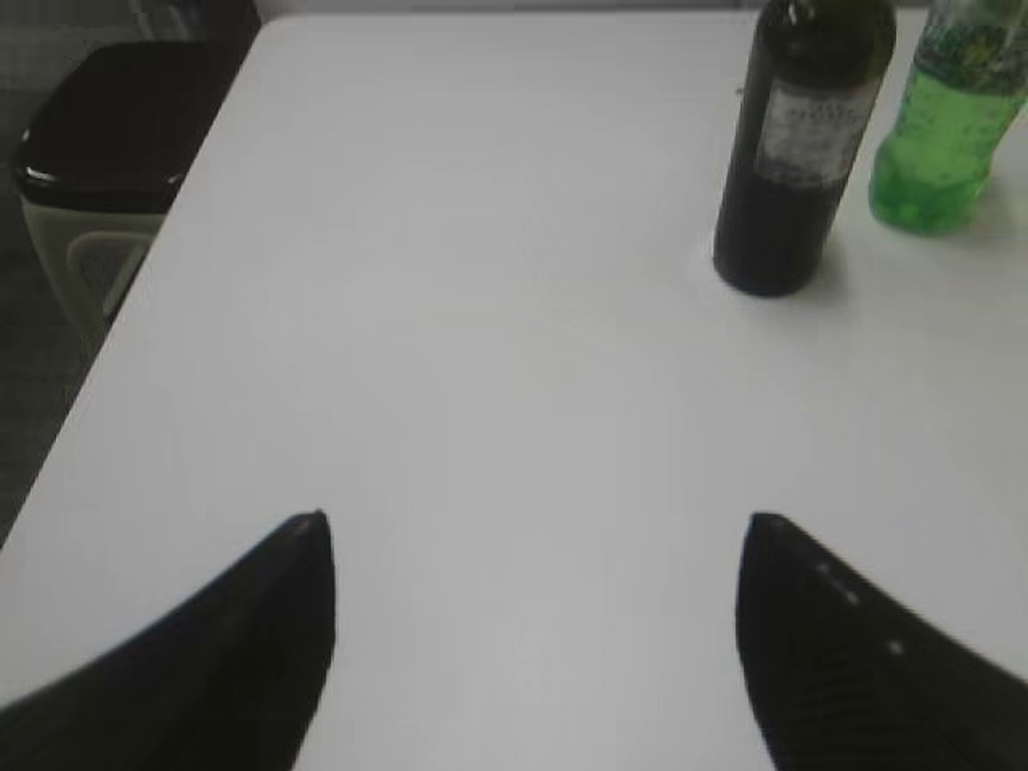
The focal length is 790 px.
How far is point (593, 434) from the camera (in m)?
0.386
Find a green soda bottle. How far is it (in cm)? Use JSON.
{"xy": [969, 73], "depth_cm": 38.9}
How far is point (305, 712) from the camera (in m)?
0.108
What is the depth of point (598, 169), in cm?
51.4
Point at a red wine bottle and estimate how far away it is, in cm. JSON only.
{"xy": [823, 52], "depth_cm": 33.9}
